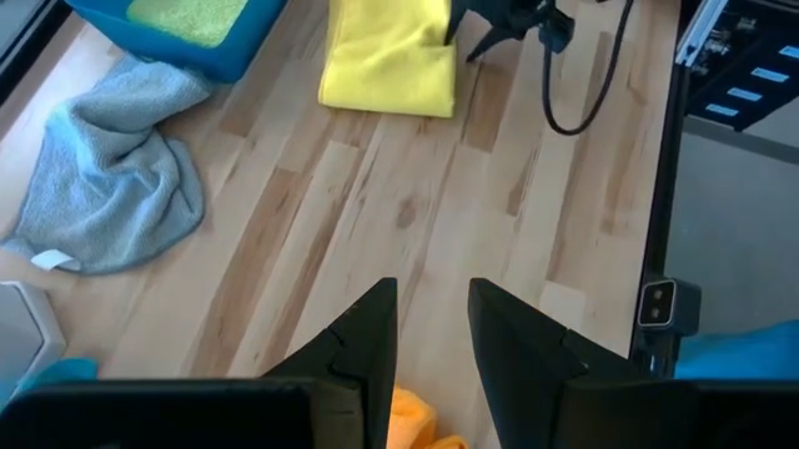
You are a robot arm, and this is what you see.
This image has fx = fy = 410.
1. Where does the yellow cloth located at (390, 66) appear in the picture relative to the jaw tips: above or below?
above
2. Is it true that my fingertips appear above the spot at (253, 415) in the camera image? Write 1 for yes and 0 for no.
1
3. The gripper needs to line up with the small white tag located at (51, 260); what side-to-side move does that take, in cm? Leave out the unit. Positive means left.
34.7
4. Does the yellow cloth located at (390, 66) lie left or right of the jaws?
left
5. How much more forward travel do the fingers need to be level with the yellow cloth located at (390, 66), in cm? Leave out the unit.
38.4
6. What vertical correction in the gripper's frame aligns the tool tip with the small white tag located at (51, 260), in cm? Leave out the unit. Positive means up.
-10.4
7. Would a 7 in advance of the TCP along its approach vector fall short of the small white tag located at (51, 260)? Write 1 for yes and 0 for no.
1
